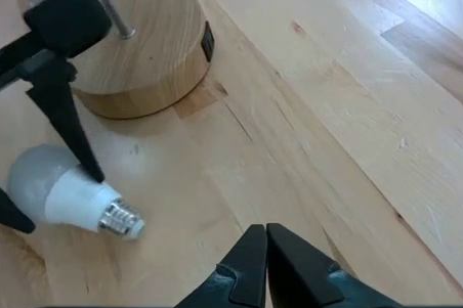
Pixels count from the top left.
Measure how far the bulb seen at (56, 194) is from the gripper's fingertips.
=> 174 millimetres
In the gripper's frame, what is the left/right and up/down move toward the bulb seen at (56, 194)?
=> left 134 millimetres and down 31 millimetres
